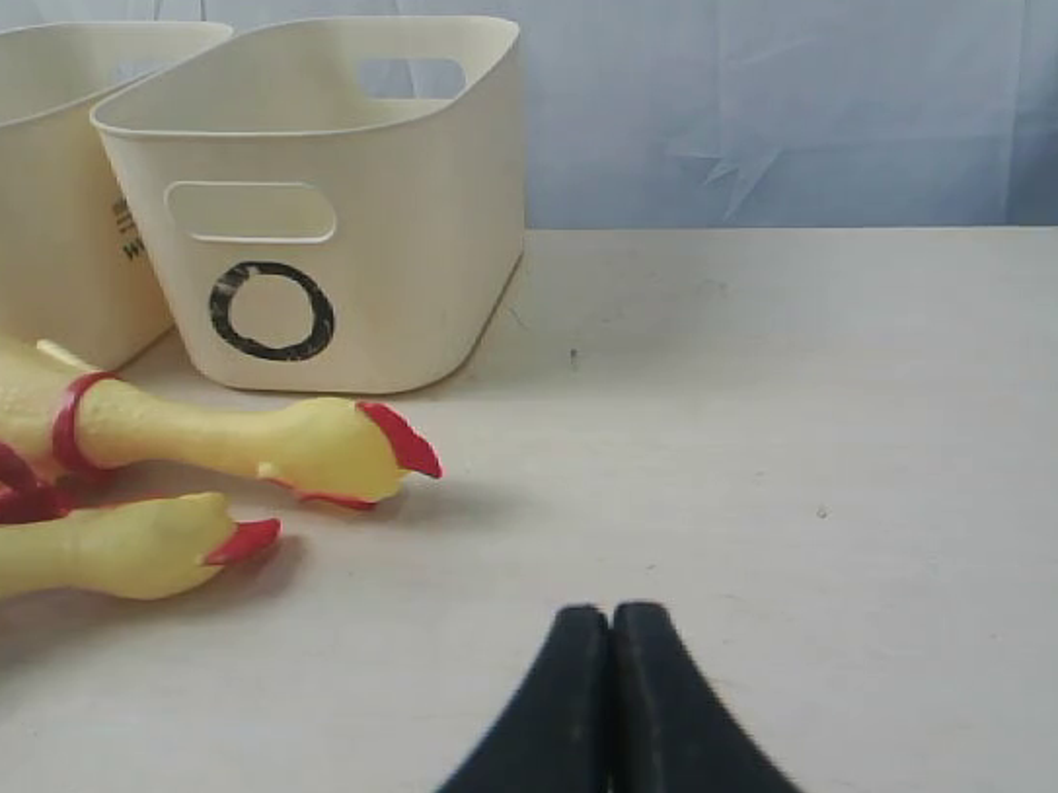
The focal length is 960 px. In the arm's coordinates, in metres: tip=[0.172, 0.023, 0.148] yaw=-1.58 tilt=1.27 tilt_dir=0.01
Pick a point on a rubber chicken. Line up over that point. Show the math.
Rubber chicken: at (75, 419)
Spot straight below the gripper: below the image
Offset right in the image ~ -0.230 m
Offset up in the image ~ 0.252 m
Image right, in the arm's axes = (cos(yaw), sin(yaw)) = (cos(-1.58), sin(-1.58)) = (-0.009, -1.000)
Image up, in the arm's axes = (-sin(yaw), cos(yaw)) = (1.000, -0.009)
Move = offset right * image right + offset up * image up = -0.230 * (-0.009, -1.000) + 0.252 * (1.000, -0.009) = (0.254, 0.228) m
Goal = tip + move = (0.172, 0.023) + (0.254, 0.228) = (0.426, 0.251) m
Distance to move = sqrt(0.254**2 + 0.228**2) = 0.341 m
Lined up to begin with (within 0.02 m)? 0.341 >= 0.02, so no
